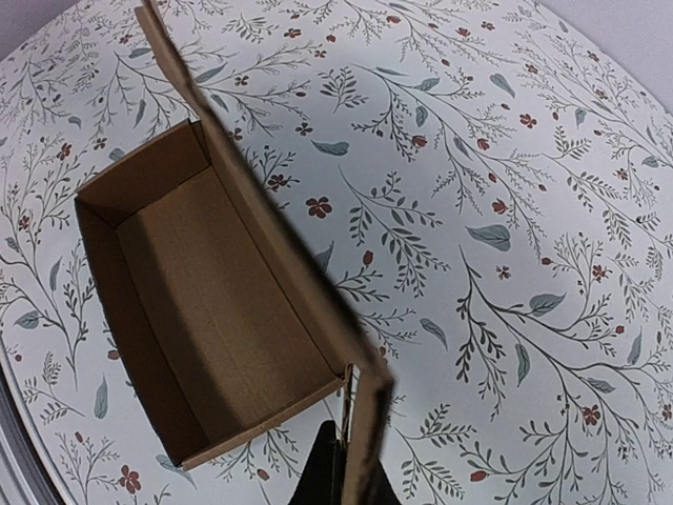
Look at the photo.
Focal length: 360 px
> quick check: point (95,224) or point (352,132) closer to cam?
Point (95,224)
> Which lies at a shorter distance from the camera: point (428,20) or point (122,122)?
Point (122,122)
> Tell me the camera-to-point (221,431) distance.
19.0 cm
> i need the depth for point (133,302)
20.3 cm
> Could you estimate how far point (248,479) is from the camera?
18.0 cm
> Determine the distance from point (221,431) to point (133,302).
9.8 cm
